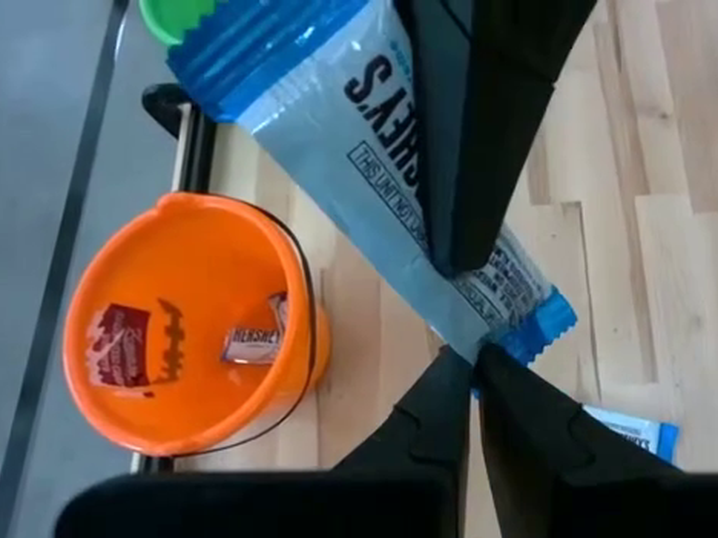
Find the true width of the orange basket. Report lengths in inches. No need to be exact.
7
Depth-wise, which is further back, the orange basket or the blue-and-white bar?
orange basket
